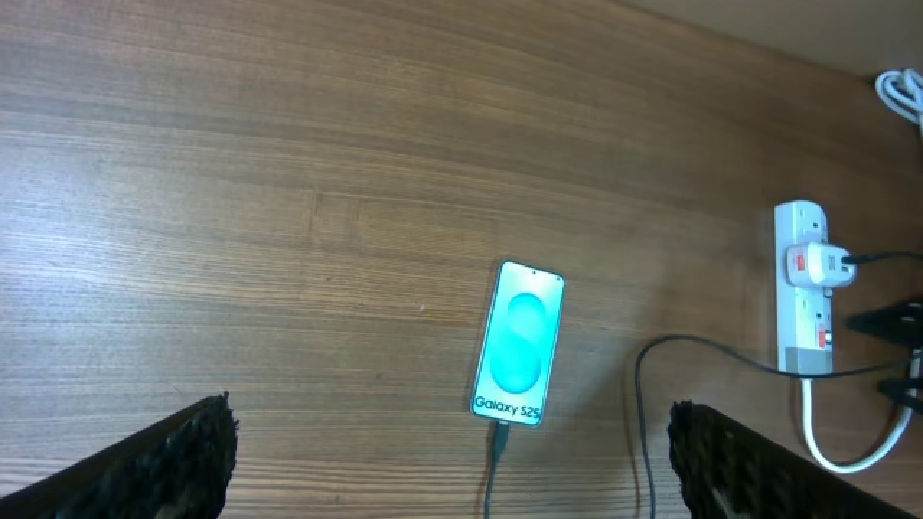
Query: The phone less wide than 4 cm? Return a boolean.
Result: false
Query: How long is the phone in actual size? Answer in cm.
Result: 14.5 cm
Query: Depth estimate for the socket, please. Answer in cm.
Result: 53.1 cm
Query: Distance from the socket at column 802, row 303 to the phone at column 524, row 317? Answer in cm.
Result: 34.2 cm
